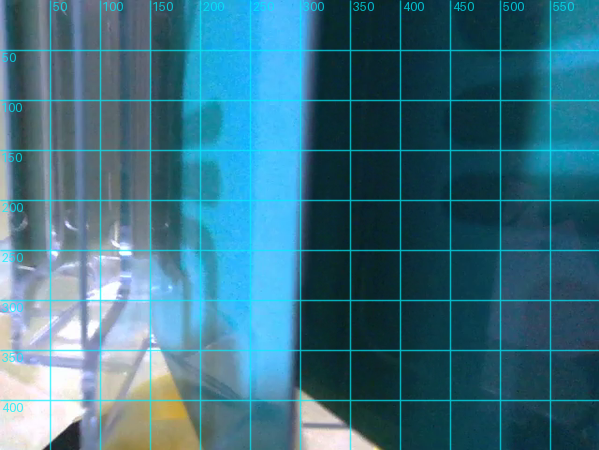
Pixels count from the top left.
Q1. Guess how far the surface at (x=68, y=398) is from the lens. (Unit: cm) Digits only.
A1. 12

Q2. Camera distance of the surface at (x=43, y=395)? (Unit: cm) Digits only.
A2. 12

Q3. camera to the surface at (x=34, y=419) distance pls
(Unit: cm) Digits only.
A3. 12

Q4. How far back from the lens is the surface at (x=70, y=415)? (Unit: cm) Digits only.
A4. 12

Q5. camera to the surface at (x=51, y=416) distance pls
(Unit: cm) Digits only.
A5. 12

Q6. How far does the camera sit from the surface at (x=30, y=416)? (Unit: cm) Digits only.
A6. 12

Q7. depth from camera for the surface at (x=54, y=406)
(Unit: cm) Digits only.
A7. 12

